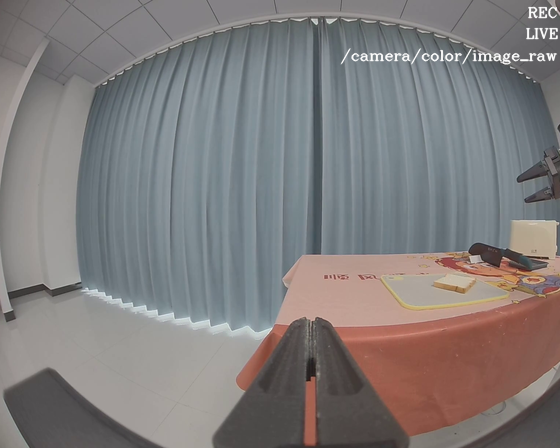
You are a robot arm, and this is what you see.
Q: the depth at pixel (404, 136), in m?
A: 1.13 metres
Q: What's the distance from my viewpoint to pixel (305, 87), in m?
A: 1.26 metres
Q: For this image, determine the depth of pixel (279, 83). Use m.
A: 1.31 metres
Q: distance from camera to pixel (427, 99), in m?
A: 1.10 metres
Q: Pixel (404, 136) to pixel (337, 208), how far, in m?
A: 0.75 metres
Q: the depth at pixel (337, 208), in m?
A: 1.27 metres
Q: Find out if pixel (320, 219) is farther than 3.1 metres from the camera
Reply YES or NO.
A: NO
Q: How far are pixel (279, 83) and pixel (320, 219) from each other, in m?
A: 1.13 metres
